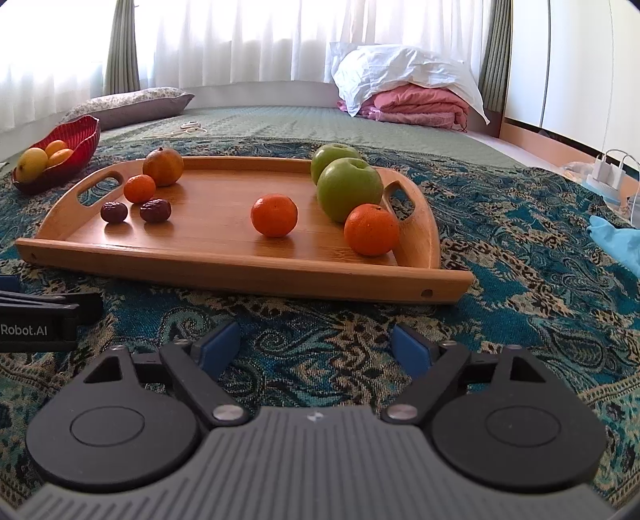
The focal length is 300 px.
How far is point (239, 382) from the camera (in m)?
0.13
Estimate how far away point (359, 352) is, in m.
0.15
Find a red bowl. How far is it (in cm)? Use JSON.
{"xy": [81, 134], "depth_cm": 45.8}
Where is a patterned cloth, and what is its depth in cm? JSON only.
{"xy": [547, 293], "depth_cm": 20.1}
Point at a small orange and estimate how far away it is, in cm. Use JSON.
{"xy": [274, 213], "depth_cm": 22.1}
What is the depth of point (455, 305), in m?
0.19
